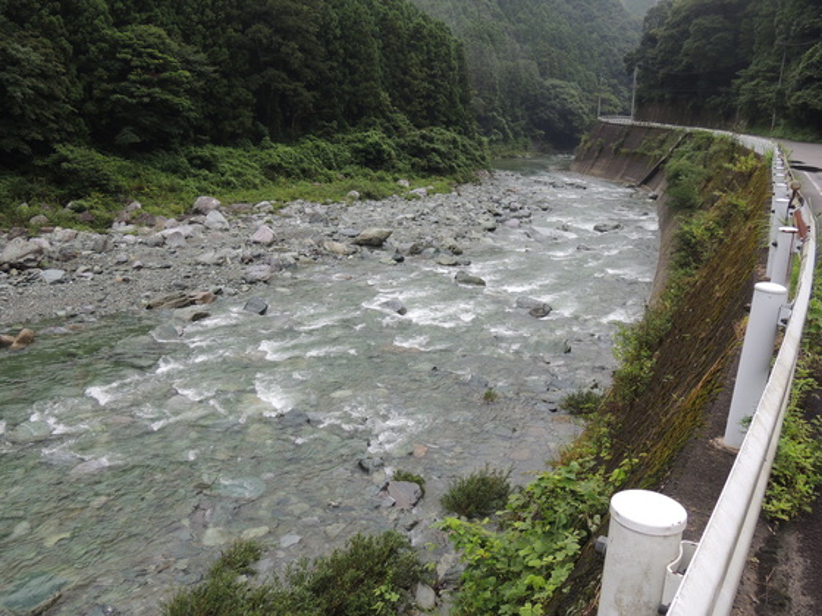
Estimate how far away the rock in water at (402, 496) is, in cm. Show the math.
Endpoints: (387, 493), (422, 493)
Actual size ~ 37.2 cm
Size in pixels = 422 - 387 = 35 px
Focal length ~ 570 px
Distance = focal length * actual size / size in pixels = 570 * 37.2 / 35 = 605.8 cm
